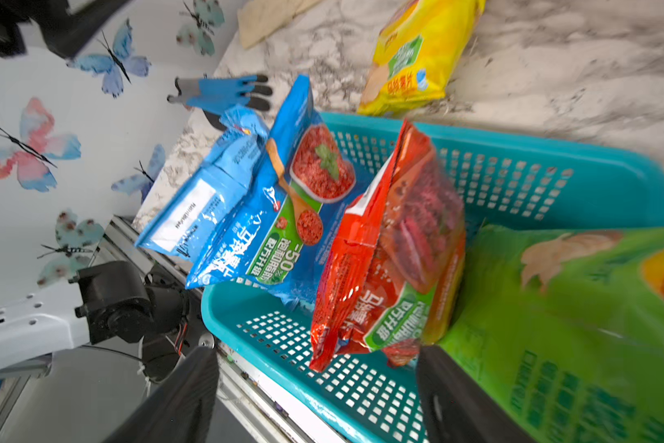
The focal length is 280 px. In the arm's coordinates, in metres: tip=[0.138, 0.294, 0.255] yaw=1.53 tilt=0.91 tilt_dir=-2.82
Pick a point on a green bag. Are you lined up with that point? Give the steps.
Green bag: pixel (575, 335)
Where the gripper would land if it went straight down: (369, 346)
Gap right in the picture ≈ 0.104 m
Gap up in the picture ≈ 0.007 m
Picture right, in the arm's axes = (cos(yaw), sin(yaw)) = (cos(1.53), sin(1.53)) = (0.041, 0.999)
Picture up, in the arm's axes = (-sin(yaw), cos(yaw)) = (-0.999, 0.041)
Move = gap right × picture right + gap up × picture up = 0.104 × (0.041, 0.999) + 0.007 × (-0.999, 0.041) = (-0.003, 0.104) m
New position = tip + move = (0.138, 0.294) + (-0.003, 0.104) = (0.135, 0.398) m
Distance to move = √((-0.003)² + 0.104²) = 0.104 m
Lined up (within 0.02 m)? 0.104 ≥ 0.02, so no
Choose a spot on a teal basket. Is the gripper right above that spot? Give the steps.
Teal basket: pixel (528, 183)
Where the gripper would land if it went straight down: (369, 346)
Gap right in the picture ≈ 0.129 m
Gap up in the picture ≈ 0.123 m
Picture right, in the arm's axes = (cos(yaw), sin(yaw)) = (cos(1.53), sin(1.53)) = (0.041, 0.999)
Picture up, in the arm's axes = (-sin(yaw), cos(yaw)) = (-0.999, 0.041)
Move = gap right × picture right + gap up × picture up = 0.129 × (0.041, 0.999) + 0.123 × (-0.999, 0.041) = (-0.118, 0.134) m
New position = tip + move = (0.138, 0.294) + (-0.118, 0.134) = (0.020, 0.428) m
Distance to move = √((-0.118)² + 0.134²) = 0.179 m
Lined up (within 0.02 m)? 0.179 ≥ 0.02, so no
